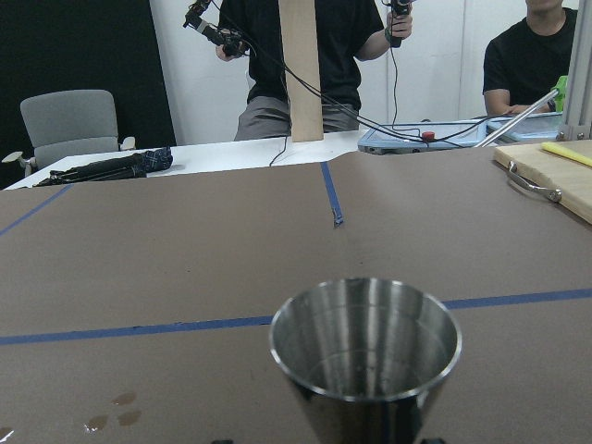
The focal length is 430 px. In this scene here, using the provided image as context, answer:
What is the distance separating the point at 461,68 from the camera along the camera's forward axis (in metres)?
2.450

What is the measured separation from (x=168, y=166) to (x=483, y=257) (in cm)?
91.1

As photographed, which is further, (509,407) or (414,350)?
(509,407)

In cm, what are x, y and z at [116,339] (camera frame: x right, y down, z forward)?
(-12.9, 8.3, 30.8)

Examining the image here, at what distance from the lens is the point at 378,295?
0.434 feet

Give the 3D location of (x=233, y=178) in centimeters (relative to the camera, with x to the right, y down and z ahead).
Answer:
(-9.5, -7.0, 64.6)

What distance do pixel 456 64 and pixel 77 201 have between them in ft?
7.756

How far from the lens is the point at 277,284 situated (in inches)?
14.11

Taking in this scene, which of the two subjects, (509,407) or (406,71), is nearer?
(509,407)

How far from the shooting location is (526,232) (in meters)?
0.402

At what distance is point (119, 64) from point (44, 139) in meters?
0.541

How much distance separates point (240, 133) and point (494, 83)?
1.083 metres

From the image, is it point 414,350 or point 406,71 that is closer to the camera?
point 414,350

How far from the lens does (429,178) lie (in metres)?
0.561

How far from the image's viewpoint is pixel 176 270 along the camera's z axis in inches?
15.62

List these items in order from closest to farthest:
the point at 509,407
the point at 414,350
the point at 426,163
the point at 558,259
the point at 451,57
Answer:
the point at 414,350 < the point at 509,407 < the point at 558,259 < the point at 426,163 < the point at 451,57

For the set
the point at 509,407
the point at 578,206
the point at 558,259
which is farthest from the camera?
the point at 578,206

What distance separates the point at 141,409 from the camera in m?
0.247

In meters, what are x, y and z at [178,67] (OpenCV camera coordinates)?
(-0.651, -0.865, 2.364)

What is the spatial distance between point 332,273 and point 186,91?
2292mm

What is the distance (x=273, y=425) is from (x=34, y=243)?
0.392 metres

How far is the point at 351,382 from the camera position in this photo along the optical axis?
0.454 feet

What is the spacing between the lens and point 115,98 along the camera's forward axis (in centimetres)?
229.2
